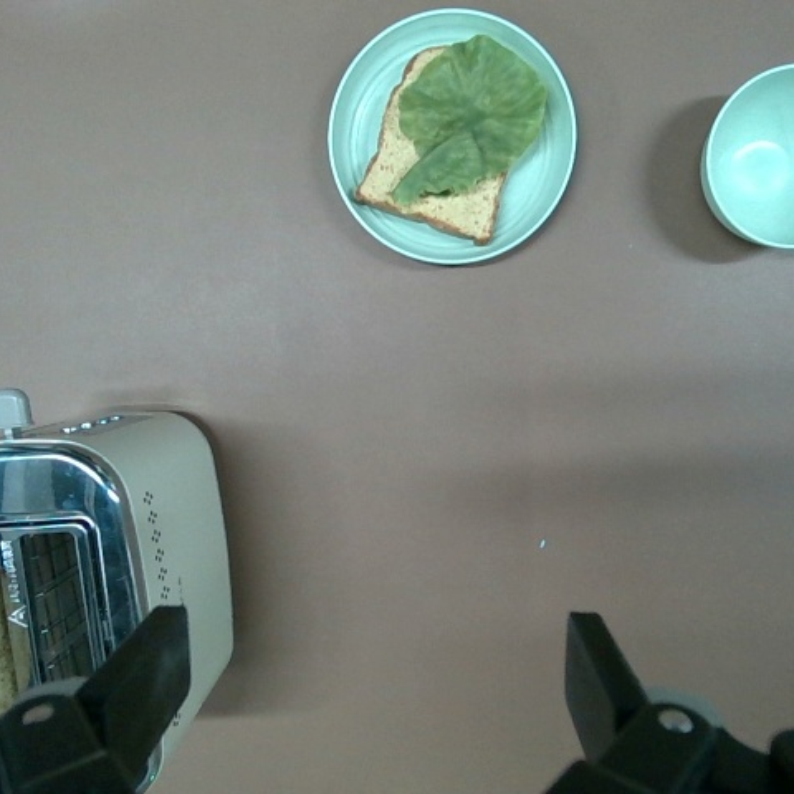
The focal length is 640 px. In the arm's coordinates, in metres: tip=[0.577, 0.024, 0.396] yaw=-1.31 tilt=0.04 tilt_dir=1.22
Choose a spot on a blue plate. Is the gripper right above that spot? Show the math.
Blue plate: at (536, 182)
Where the gripper would land: (422, 445)
Gap right in the picture ≈ 0.100 m
Gap up in the picture ≈ 0.218 m
Picture right, in the arm's axes = (cos(yaw), sin(yaw)) = (cos(-1.31), sin(-1.31)) = (0.258, -0.966)
Picture up, in the arm's axes = (-sin(yaw), cos(yaw)) = (0.966, 0.258)
Move = gap right × picture right + gap up × picture up = 0.100 × (0.258, -0.966) + 0.218 × (0.966, 0.258) = (0.236, -0.040) m
Target = tip + move = (0.577, 0.024) + (0.236, -0.040) = (0.813, -0.016) m
Length of the move = √(0.236² + (-0.040)²) = 0.239 m
Lined up (within 0.02 m)? 0.239 ≥ 0.02, so no
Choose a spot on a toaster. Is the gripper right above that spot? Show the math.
Toaster: at (95, 511)
Where the gripper would land: (422, 445)
Gap right in the picture ≈ -0.197 m
Gap up in the picture ≈ -0.016 m
Picture right, in the arm's axes = (cos(yaw), sin(yaw)) = (cos(-1.31), sin(-1.31)) = (0.258, -0.966)
Picture up, in the arm's axes = (-sin(yaw), cos(yaw)) = (0.966, 0.258)
Move = gap right × picture right + gap up × picture up = -0.197 × (0.258, -0.966) + (-0.016) × (0.966, 0.258) = (-0.066, 0.186) m
Target = tip + move = (0.577, 0.024) + (-0.066, 0.186) = (0.511, 0.210) m
Length of the move = √((-0.066)² + 0.186²) = 0.197 m
Lined up (within 0.02 m)? 0.197 ≥ 0.02, so no
